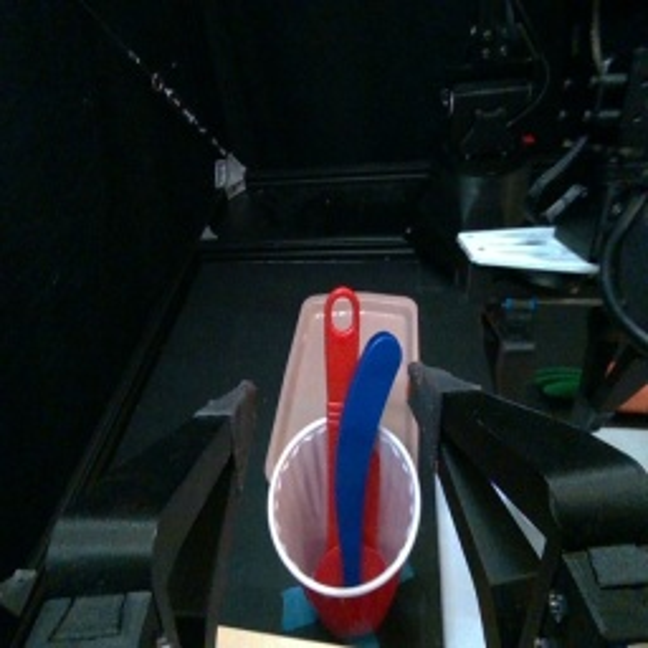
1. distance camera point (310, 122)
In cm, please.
74.5 centimeters
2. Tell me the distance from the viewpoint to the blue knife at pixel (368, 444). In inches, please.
11.2 inches
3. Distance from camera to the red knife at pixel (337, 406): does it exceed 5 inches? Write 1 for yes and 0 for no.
1
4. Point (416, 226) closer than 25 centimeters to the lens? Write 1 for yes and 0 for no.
0
